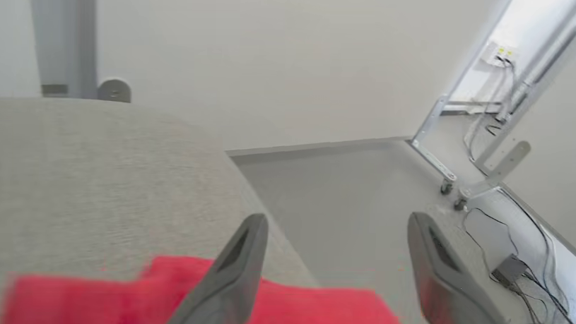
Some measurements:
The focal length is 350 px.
- Distance of the grey woven-fabric counter at pixel (18, 177) from the lens? Report lengths in inches.
- 10.7 inches
- Out of point (298, 160) and point (369, 80), which is closer in?
- Point (369, 80)
- How far back from the lens is point (380, 198)? Report lengths in inches.
- 39.1 inches
- What distance is there between point (298, 160) and the grey woven-fabric counter at pixel (18, 177)? Report lengths in inches.
- 30.7 inches
